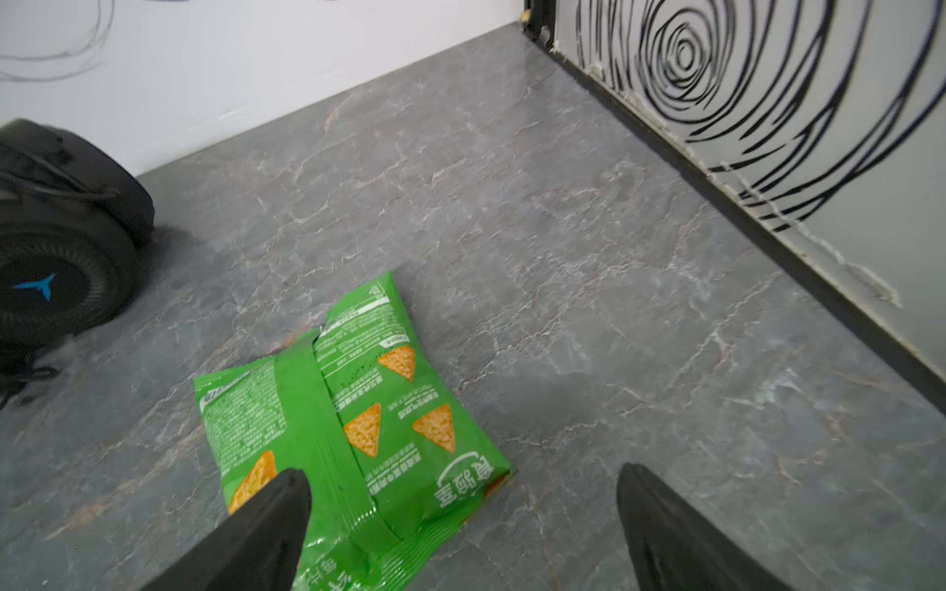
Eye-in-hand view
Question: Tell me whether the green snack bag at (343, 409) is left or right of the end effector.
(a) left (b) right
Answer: (a) left

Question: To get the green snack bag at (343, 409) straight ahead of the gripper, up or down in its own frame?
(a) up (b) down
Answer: (b) down

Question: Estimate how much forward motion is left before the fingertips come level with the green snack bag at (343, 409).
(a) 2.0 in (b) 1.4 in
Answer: (a) 2.0 in

